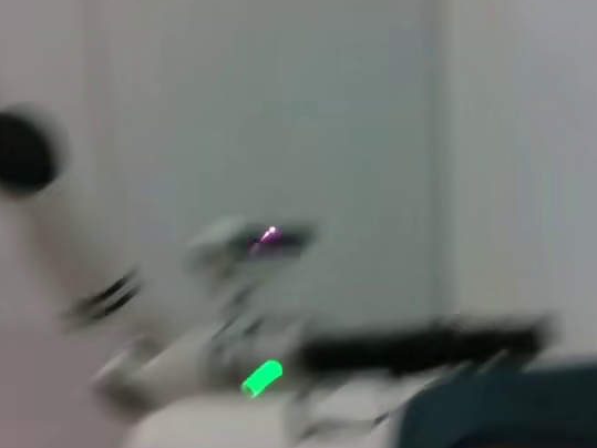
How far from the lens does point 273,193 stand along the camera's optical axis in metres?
1.187

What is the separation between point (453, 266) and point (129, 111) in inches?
24.73

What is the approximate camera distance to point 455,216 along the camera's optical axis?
1.173 m

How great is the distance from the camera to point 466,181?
1139 mm

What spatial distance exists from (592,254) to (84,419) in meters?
1.004

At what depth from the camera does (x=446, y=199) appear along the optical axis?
3.881 feet

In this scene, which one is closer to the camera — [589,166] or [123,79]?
[589,166]

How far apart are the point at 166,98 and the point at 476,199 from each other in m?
0.551

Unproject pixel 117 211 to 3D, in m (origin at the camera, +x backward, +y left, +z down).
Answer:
(-1.192, 0.315, -0.022)

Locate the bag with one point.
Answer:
(538, 430)

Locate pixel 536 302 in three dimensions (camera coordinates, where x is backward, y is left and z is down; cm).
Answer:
(-92.8, -33.3, 10.9)

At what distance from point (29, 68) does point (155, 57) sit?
0.206 metres

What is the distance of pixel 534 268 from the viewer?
3.057 ft

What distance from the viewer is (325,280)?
1215mm

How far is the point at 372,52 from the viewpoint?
1.150m

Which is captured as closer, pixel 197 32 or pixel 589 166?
pixel 589 166

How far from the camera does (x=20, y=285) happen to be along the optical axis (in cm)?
128.9
